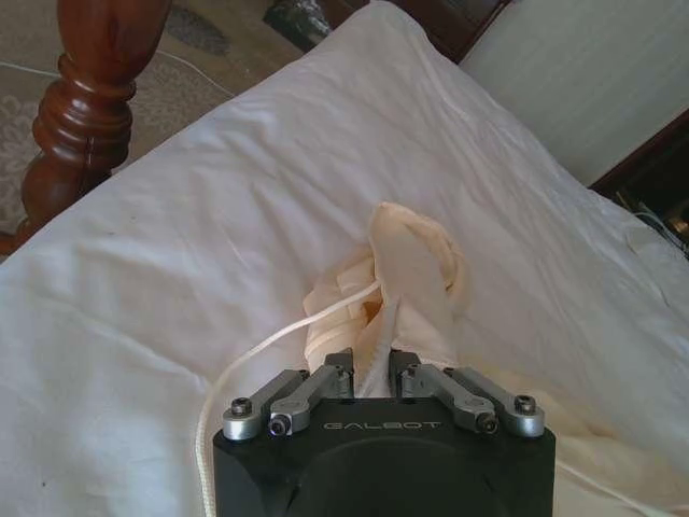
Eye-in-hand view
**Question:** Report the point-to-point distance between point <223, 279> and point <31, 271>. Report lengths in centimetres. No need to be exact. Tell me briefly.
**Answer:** The distance is about 10 cm.

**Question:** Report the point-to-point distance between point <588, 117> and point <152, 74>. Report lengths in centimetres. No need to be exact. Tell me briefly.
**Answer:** The distance is about 309 cm.

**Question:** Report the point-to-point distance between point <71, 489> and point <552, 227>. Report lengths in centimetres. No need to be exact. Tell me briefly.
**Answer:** The distance is about 86 cm.

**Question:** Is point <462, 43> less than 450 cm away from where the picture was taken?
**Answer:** yes

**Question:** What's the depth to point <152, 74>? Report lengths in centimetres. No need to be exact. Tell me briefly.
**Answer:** Depth: 147 cm.

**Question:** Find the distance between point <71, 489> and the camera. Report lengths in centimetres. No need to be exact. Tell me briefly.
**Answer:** It's about 17 cm away.

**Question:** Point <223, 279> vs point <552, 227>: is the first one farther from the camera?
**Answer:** no

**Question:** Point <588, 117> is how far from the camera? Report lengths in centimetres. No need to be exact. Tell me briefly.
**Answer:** Looks like 321 cm.

